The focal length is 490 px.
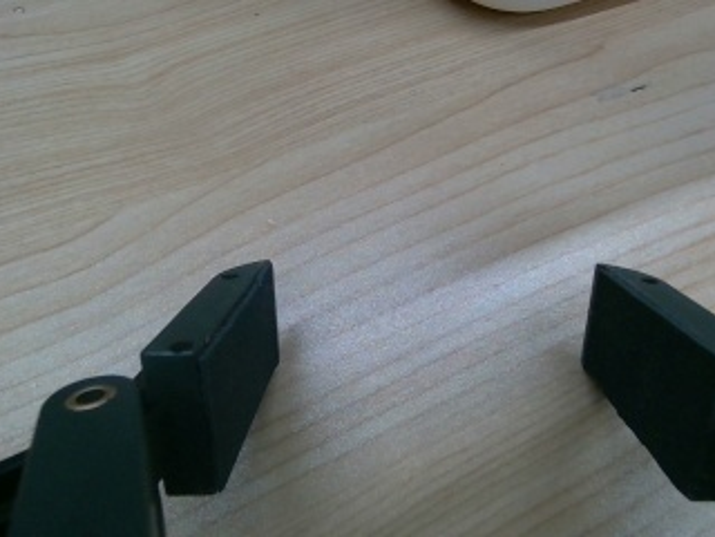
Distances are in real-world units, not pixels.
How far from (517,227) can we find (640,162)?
0.043m

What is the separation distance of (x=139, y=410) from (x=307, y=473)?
0.151 ft

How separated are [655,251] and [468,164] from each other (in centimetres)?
5.3

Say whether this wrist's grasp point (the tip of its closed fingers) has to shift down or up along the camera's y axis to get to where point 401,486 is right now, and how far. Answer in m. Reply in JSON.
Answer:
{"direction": "down", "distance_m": 0.036}

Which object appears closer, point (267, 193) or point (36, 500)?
point (36, 500)

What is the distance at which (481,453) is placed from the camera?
0.098 m

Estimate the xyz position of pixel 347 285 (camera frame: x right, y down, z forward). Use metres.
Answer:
(-0.002, 0.004, 0.117)

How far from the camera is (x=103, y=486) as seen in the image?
2.00 inches

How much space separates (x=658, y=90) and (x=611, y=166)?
0.037m

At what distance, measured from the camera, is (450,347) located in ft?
0.356

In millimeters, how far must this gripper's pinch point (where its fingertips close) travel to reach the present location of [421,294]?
3

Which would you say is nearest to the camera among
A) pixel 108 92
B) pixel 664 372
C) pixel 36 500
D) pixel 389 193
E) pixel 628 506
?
pixel 36 500

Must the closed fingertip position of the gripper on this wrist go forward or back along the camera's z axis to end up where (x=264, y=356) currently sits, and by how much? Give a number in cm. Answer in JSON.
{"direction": "back", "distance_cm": 2.6}

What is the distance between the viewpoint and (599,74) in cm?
14.8

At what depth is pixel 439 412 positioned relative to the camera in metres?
0.102

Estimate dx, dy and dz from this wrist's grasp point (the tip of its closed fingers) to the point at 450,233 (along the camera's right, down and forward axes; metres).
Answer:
(0.008, -0.016, 0.010)

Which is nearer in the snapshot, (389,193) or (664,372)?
(664,372)

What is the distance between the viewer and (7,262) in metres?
0.124

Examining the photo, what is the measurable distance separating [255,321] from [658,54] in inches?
6.10

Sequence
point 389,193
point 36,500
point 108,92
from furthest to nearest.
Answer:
1. point 108,92
2. point 389,193
3. point 36,500

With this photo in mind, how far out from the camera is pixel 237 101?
0.487 ft

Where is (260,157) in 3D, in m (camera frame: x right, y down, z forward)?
(-0.027, -0.031, 0.138)

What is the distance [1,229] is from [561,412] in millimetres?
144

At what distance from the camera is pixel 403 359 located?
108mm

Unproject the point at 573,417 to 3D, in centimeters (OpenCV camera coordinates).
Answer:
(4.6, 3.1, 10.0)

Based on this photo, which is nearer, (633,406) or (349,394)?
(633,406)

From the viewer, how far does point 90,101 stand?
5.93 inches
